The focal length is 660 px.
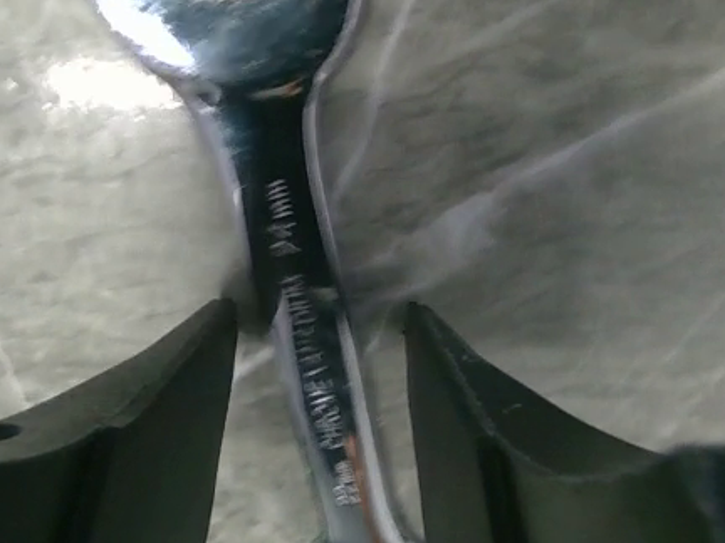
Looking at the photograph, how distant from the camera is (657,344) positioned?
0.158 metres

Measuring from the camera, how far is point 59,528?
2.40 inches

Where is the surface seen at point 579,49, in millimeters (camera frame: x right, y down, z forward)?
(40, -41, 119)

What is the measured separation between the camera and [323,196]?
0.136 metres

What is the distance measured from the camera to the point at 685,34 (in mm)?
118

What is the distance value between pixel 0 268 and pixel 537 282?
121mm

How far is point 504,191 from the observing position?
135 mm

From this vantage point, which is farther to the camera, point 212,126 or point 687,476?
point 212,126

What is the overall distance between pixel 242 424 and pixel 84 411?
92 millimetres

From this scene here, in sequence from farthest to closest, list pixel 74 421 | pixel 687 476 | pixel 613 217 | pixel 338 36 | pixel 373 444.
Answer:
pixel 373 444, pixel 613 217, pixel 338 36, pixel 74 421, pixel 687 476

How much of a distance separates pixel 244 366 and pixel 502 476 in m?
0.107

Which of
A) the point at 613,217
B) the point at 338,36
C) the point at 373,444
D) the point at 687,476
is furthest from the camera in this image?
the point at 373,444

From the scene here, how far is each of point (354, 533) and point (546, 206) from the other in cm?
11.1

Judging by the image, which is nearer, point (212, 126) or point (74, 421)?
point (74, 421)

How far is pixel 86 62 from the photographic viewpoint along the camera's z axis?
0.120 m

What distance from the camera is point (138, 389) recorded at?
0.302ft

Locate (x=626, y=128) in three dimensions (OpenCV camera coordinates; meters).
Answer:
(0.052, -0.028, 0.128)

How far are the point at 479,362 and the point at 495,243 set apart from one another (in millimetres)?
42

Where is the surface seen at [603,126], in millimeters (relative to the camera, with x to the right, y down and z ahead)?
(47, -28, 128)

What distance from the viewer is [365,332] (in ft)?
0.512

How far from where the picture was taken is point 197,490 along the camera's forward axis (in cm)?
11.4

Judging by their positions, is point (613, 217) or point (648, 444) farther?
point (648, 444)

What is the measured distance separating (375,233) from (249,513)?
0.100 m
